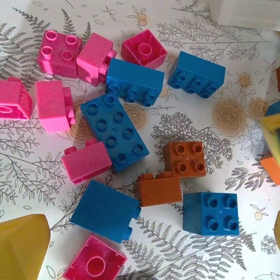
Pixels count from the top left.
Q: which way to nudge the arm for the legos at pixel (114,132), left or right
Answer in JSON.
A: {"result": "left"}
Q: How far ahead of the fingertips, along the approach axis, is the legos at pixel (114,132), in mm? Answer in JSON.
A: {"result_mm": 103}
